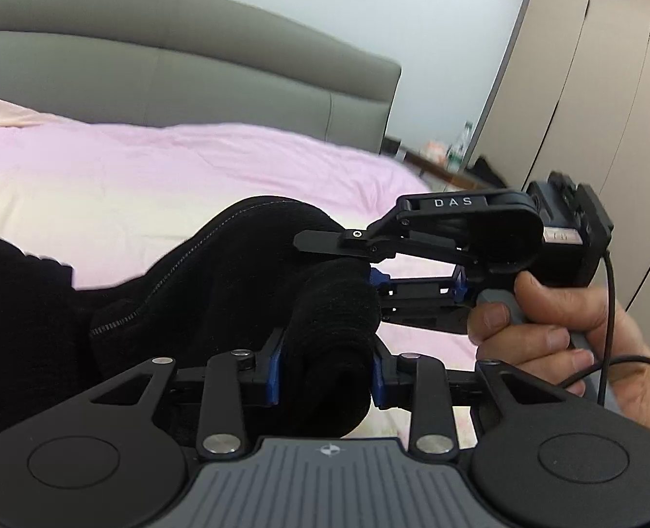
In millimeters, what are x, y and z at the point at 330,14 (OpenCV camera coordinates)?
(16, -910, 1103)

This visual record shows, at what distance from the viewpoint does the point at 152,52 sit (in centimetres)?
87.6

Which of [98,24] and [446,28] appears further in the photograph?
[446,28]

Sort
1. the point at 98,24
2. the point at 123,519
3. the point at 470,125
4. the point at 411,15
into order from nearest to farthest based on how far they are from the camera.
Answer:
the point at 123,519
the point at 98,24
the point at 411,15
the point at 470,125

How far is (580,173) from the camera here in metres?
1.177

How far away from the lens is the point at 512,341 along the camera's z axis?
0.179 metres

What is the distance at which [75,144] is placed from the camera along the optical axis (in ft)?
2.042

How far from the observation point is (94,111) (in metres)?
0.889

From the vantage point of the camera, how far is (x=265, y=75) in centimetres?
105.4

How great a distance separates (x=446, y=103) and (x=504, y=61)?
43.5cm

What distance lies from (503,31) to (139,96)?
65.00 inches

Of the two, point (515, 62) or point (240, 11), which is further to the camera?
point (515, 62)

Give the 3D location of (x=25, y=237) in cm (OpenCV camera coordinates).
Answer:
(-37.5, -3.0, 33.7)

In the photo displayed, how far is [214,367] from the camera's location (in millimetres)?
93

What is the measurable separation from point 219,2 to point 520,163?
4.553 ft

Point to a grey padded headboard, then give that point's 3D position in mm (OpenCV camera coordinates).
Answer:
(172, 69), at (-471, -589, 925)

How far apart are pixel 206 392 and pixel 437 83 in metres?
1.669

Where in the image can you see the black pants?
[36, 307]

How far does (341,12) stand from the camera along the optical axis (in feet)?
3.647
